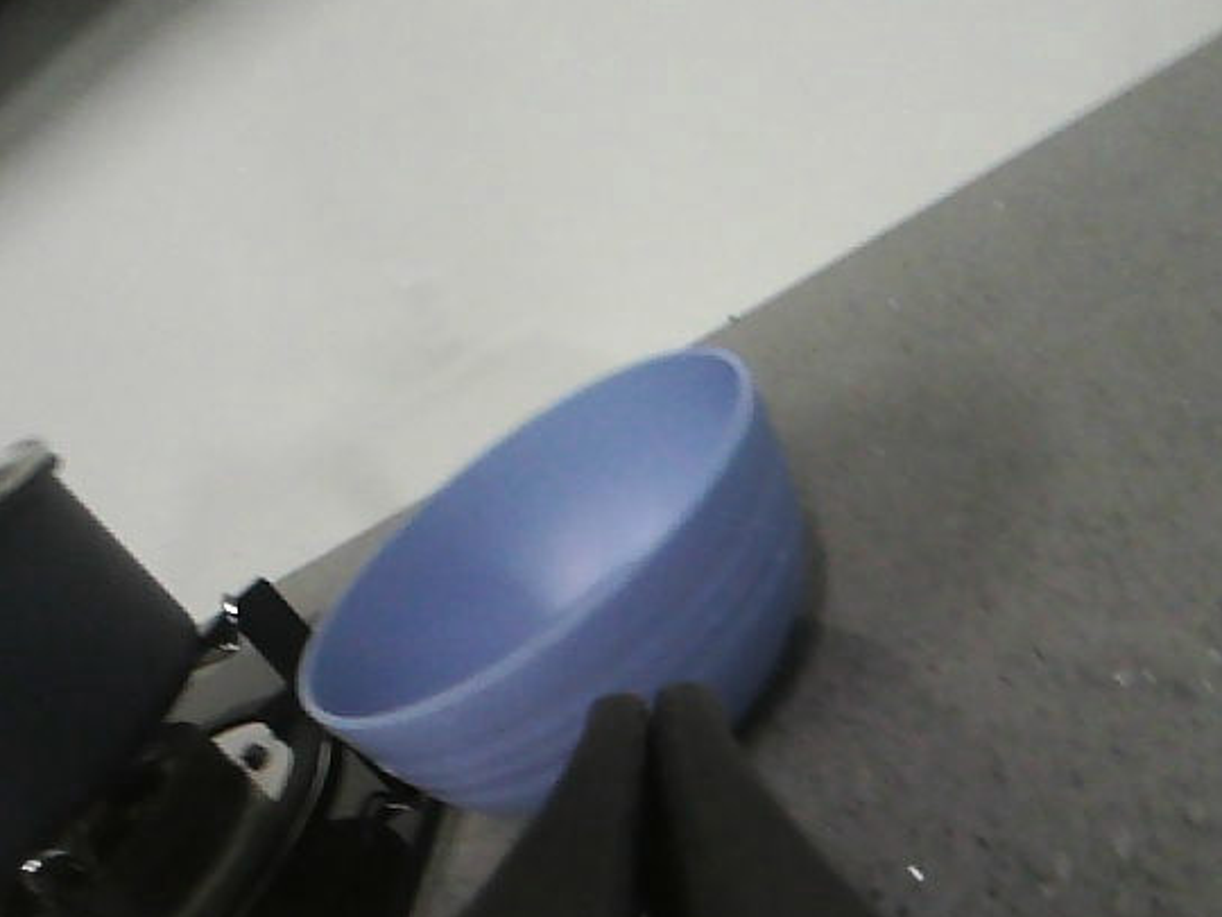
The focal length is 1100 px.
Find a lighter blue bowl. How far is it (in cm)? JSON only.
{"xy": [571, 583], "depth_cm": 37.2}
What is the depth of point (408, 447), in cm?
63.4
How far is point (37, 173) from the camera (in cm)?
57.6
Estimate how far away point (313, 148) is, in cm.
56.3
